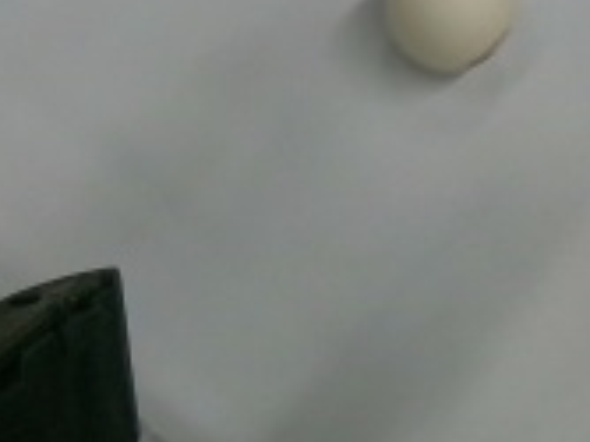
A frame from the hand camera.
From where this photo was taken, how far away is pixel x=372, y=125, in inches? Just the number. 9.8
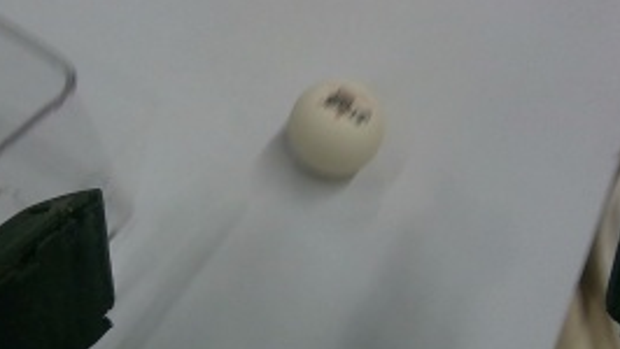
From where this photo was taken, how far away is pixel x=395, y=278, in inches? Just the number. 8.1
